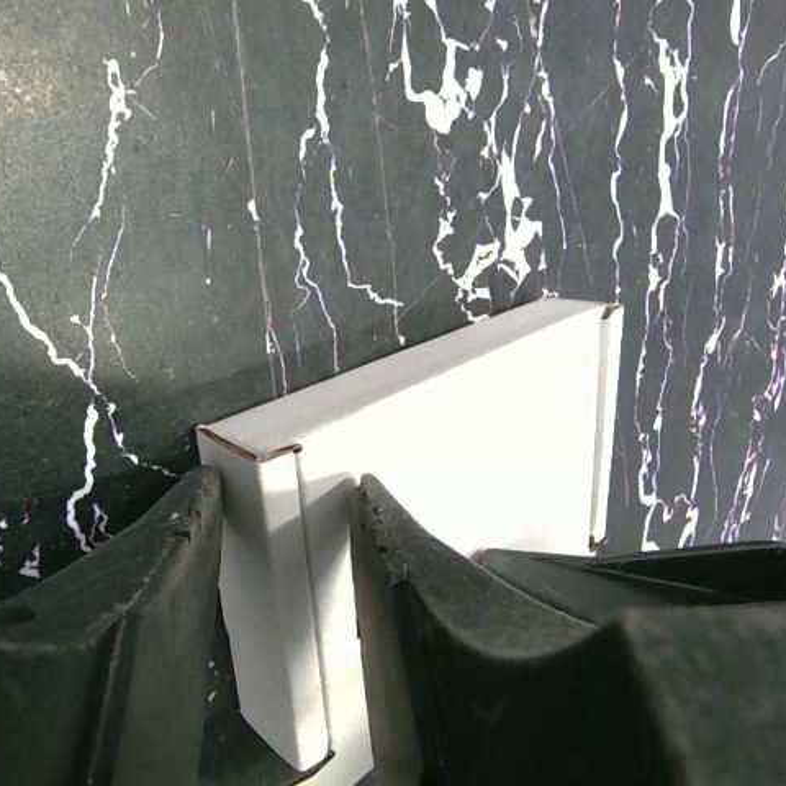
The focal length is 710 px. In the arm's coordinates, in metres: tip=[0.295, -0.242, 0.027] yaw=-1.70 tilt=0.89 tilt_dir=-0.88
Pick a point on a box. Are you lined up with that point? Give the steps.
Box: at (275, 606)
Spot straight below the gripper: (282, 483)
Error right in the picture ~ -0.007 m
Error up in the picture ~ -0.023 m
Picture right, in the arm's axes = (cos(yaw), sin(yaw)) = (cos(-1.70), sin(-1.70)) = (-0.129, -0.992)
Picture up, in the arm's axes = (-sin(yaw), cos(yaw)) = (0.992, -0.129)
Move = error right * picture right + error up * picture up = -0.007 * (-0.129, -0.992) + (-0.023) * (0.992, -0.129) = (-0.022, 0.010) m
Target = tip + move = (0.295, -0.242) + (-0.022, 0.010) = (0.273, -0.232) m
Distance to move = sqrt((-0.022)**2 + 0.010**2) = 0.024 m
Lined up (within 0.02 m)? 0.024 >= 0.02, so no
